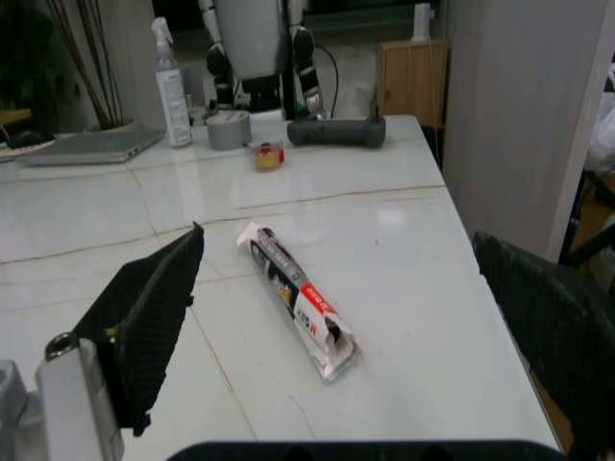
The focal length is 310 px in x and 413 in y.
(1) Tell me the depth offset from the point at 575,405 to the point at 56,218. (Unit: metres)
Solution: about 0.453 m
